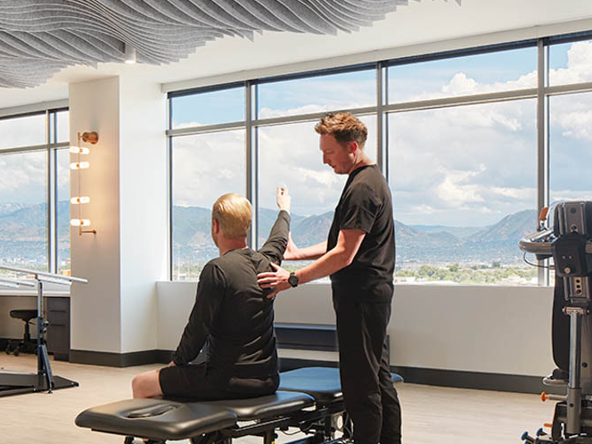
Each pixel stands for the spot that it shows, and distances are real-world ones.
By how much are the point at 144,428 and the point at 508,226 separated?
572 cm

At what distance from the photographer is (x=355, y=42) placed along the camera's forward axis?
8995 mm

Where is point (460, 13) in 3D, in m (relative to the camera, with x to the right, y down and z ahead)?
(1.29, -1.65, 7.99)

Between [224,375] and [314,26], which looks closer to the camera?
[224,375]

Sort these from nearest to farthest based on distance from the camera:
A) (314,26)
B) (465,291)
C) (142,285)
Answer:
(314,26) → (465,291) → (142,285)

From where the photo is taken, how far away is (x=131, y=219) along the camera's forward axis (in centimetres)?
1051

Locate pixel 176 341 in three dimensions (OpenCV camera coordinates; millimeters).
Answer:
(-1290, 1287, 10609)

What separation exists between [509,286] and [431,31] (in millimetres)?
2285

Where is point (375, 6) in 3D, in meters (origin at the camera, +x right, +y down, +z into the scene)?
(0.56, -1.53, 7.10)

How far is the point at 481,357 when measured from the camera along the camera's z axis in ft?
28.9

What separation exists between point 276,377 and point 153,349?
634 centimetres

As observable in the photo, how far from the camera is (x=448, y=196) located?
9397 mm

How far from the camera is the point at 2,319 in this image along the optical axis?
483 inches

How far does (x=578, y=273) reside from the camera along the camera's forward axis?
4.38 meters

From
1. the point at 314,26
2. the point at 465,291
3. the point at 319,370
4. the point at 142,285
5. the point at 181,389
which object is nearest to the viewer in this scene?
the point at 181,389

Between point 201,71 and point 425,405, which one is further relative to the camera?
point 201,71

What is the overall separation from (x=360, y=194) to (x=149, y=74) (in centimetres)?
613

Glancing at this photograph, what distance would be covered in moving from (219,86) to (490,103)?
306cm

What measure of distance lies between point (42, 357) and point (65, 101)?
14.1 feet

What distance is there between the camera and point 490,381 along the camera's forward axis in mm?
8737

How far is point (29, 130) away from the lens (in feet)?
40.5

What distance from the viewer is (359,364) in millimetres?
4659

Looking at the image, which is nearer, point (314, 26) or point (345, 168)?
point (345, 168)
